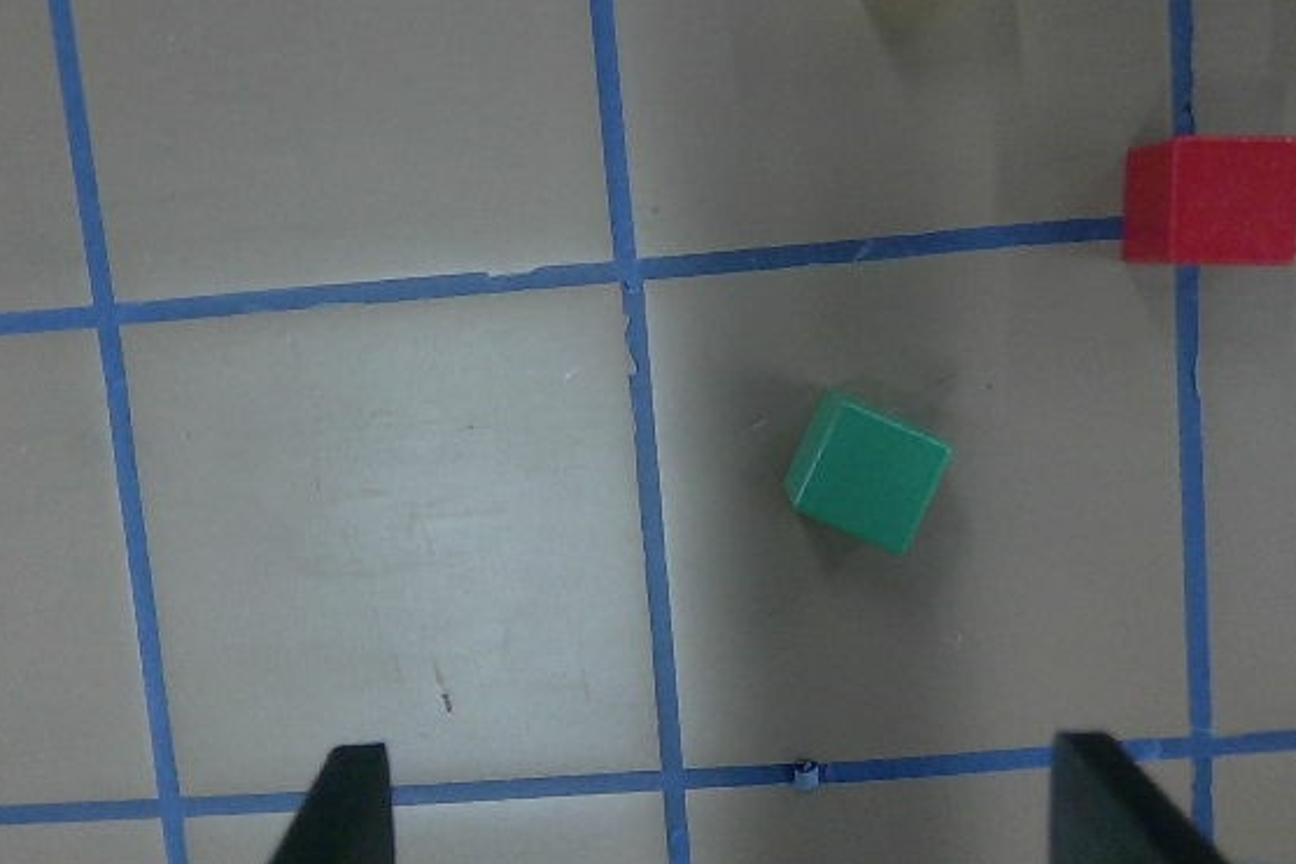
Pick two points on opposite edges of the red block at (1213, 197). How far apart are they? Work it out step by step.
Physical size ≈ 4.7 cm
Edges: (1213, 138), (1213, 261)
Size in the image = 261 - 138 = 123 px
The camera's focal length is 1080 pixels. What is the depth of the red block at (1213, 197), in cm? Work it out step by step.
Depth = focal length · physical size / size in the image = 1080 · 4.7 / 123 = 41.3 cm
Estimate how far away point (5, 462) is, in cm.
50.1
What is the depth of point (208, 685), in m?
0.509
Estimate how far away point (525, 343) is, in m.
0.484
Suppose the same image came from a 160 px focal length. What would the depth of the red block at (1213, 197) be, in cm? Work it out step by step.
Depth = focal length · physical size / size in the image = 160 · 4.7 / 123 = 6.1 cm
